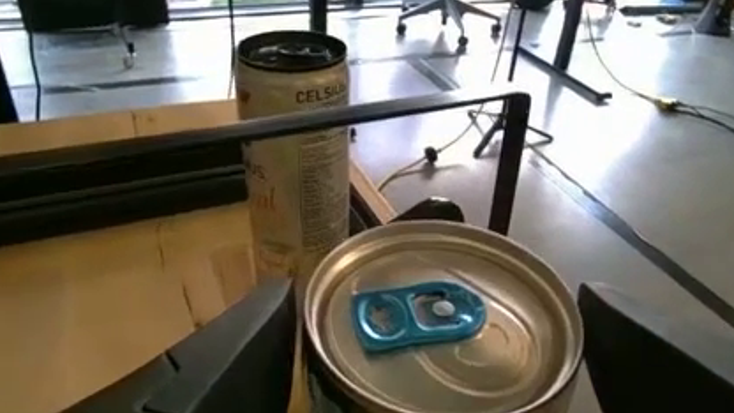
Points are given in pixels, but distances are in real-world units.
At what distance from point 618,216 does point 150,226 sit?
1.868 m

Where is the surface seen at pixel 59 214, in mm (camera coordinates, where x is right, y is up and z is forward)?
(-208, -5, 396)

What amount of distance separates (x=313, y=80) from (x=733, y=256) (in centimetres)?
196.6

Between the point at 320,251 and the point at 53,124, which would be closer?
the point at 320,251

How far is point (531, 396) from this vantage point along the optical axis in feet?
0.290

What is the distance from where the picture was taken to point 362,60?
3028 mm

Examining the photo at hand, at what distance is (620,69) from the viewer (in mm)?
3185

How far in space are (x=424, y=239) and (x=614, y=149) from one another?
2.519 metres

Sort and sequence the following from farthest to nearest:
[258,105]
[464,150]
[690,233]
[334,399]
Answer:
[464,150]
[690,233]
[258,105]
[334,399]

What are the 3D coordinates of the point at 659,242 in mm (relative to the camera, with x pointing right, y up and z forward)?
(970, -120, 1845)

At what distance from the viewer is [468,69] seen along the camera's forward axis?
302.3 centimetres

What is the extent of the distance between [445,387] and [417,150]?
2249 millimetres

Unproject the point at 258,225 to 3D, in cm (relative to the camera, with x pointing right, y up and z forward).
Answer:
(-5.9, -1.0, 31.9)

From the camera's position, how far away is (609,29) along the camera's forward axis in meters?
3.802

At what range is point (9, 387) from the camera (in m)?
0.299

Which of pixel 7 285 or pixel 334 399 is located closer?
pixel 334 399

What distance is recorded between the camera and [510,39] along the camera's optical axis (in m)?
3.374

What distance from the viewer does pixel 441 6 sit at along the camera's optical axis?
3446mm

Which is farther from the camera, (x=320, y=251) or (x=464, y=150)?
(x=464, y=150)

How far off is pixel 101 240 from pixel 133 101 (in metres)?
2.236

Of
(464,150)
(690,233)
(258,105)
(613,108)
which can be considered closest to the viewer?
(258,105)

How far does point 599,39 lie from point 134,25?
2787 mm

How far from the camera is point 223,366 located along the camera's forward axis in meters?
0.070
